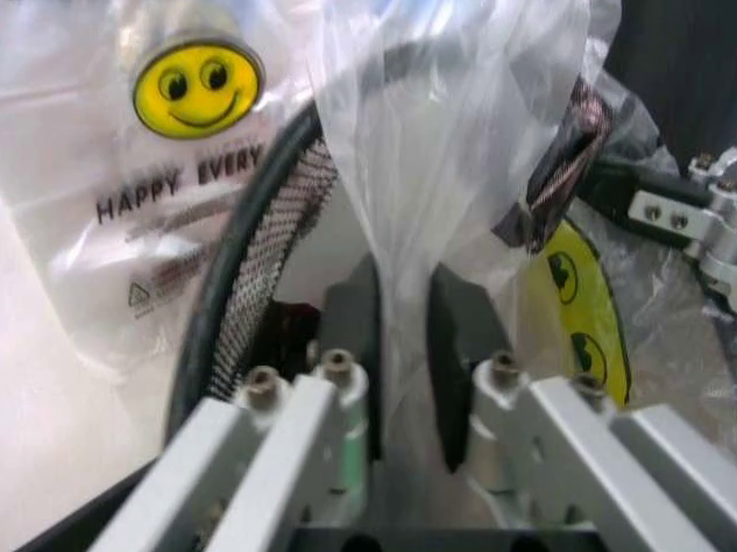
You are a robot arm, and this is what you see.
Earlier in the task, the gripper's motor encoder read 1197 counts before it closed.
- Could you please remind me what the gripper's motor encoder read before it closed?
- 1197 counts
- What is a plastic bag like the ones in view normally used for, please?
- Carrying or holding items
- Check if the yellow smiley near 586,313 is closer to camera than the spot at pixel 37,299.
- Yep.
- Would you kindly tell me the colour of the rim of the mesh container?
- The rim of the mesh container is black.
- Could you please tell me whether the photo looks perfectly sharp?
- No, the photo looks somewhat soft and blurry.
